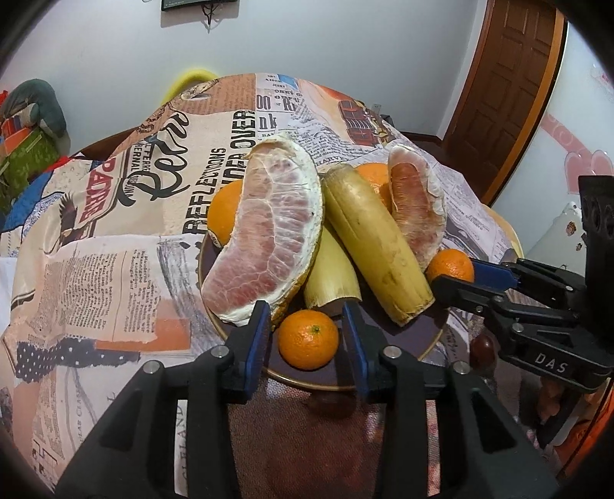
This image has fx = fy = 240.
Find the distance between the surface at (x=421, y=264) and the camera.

Approximately 5.9 in

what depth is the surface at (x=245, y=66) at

Approximately 39.4 in

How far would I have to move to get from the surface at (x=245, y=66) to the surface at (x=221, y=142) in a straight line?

Approximately 43.3 in

